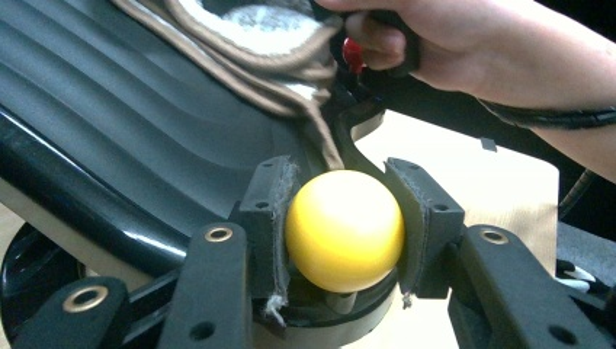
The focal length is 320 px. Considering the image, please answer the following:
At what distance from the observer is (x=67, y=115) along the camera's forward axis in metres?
0.140

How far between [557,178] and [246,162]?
1.521 feet

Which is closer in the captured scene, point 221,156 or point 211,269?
point 211,269

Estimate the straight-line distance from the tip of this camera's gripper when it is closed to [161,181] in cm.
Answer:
8.0

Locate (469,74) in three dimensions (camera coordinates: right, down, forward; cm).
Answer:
(10.3, -6.4, 19.9)

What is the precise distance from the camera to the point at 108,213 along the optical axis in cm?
11.8

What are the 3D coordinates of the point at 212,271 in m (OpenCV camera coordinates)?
(-0.019, 0.019, 0.061)

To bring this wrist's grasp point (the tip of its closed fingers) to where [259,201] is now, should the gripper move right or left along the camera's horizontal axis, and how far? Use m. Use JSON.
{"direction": "left", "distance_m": 0.022}

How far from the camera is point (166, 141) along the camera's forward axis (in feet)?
0.515

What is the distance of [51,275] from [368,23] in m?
0.252

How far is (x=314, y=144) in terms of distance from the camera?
0.203 metres

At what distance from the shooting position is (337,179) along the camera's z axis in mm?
93

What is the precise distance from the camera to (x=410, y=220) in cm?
8.4

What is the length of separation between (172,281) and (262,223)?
0.023 m

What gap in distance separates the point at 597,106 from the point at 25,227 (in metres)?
0.385

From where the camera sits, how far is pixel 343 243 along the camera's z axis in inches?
3.14

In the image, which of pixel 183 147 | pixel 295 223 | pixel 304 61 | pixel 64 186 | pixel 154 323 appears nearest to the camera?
pixel 154 323

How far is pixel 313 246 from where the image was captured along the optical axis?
0.082 meters

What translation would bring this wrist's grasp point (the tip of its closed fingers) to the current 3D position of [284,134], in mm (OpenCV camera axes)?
(-25, -33, 86)

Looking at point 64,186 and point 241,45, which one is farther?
point 241,45

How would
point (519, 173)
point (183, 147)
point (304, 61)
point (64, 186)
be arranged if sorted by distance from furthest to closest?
point (519, 173)
point (304, 61)
point (183, 147)
point (64, 186)

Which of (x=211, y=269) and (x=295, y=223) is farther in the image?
(x=295, y=223)

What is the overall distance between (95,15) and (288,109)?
0.424ft

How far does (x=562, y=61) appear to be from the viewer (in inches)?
7.09

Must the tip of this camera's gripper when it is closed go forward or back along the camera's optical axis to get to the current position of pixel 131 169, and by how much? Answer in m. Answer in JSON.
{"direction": "forward", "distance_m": 0.023}

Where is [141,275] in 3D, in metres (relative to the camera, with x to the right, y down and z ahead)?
(-0.051, 0.031, 0.096)

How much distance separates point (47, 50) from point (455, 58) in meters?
0.229
